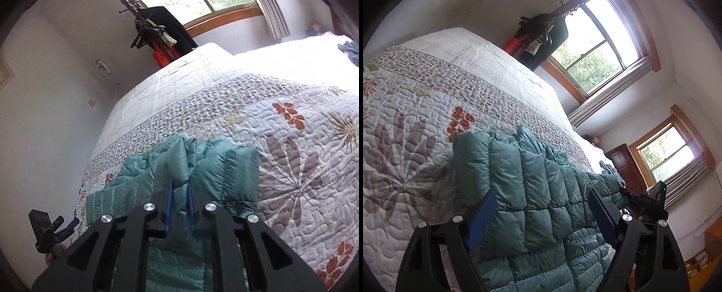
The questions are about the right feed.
depth of the point at (596, 128): 2.763 m
the point at (502, 72) z-depth: 0.547 m
range offset the point at (575, 120) behind the point at (534, 189): 2.115 m
farther-by the point at (512, 61) vs the point at (467, 165): 0.621 m
the point at (616, 125) z-depth: 2.812 m
